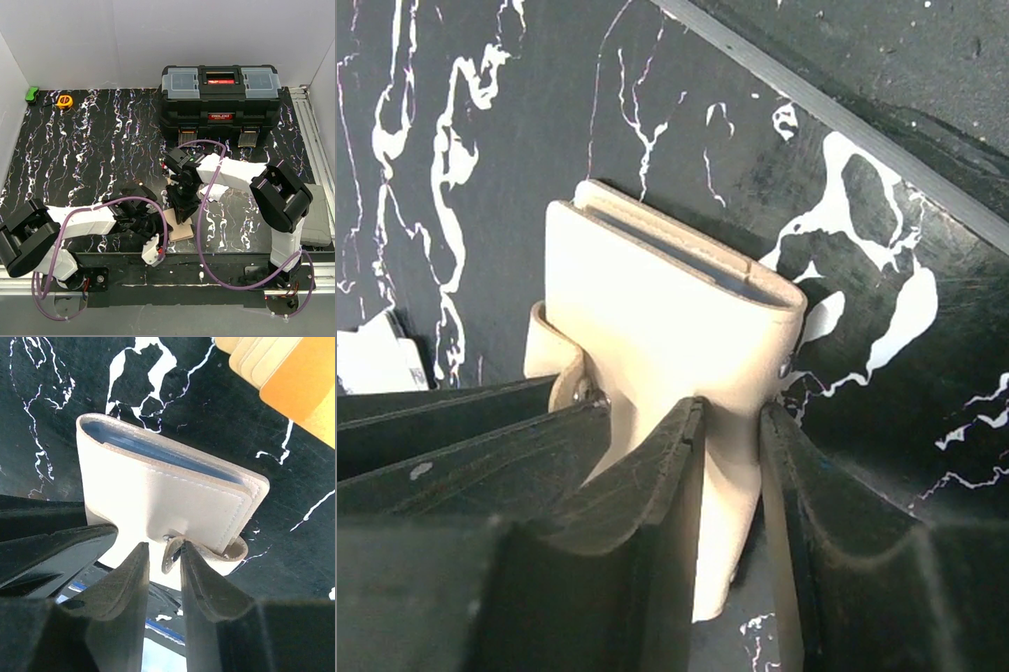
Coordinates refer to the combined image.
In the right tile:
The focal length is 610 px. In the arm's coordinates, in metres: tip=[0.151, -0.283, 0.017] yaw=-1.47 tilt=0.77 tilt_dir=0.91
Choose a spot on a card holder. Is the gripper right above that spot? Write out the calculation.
Card holder: at (663, 300)
Where the gripper would land: (730, 413)
Gap right in the image ≈ -0.014 m
Gap up in the image ≈ 0.029 m
Image right, in the arm's axes = (cos(yaw), sin(yaw)) = (cos(-1.47), sin(-1.47)) = (0.101, -0.995)
Image up, in the arm's axes = (-sin(yaw), cos(yaw)) = (0.995, 0.101)
Move = gap right × image right + gap up × image up = -0.014 × (0.101, -0.995) + 0.029 × (0.995, 0.101) = (0.027, 0.017) m
Target = tip + move = (0.151, -0.283) + (0.027, 0.017) = (0.178, -0.266) m
Distance to move = √(0.027² + 0.017²) = 0.032 m
Lined up (within 0.02 m)? 0.032 ≥ 0.02, so no
